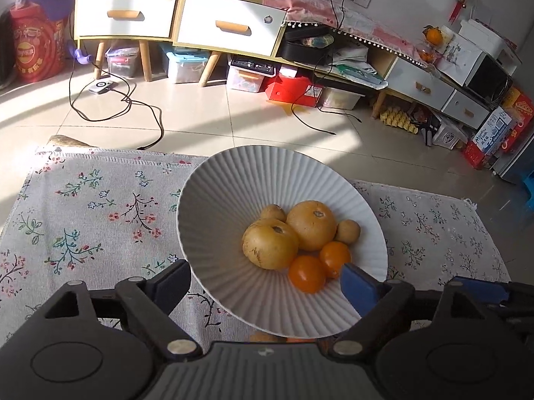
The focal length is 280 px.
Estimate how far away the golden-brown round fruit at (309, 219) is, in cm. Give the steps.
Actual size: about 4.6 cm
Endpoints: (301, 202), (323, 245)
Size in pixels = sqrt((323 - 301)^2 + (245 - 202)^2) = 48 px
Depth = focal length * actual size / size in pixels = 280 * 4.6 / 48 = 26.8 cm
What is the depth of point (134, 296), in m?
0.081
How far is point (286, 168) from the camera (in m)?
0.309
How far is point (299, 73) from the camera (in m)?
1.058
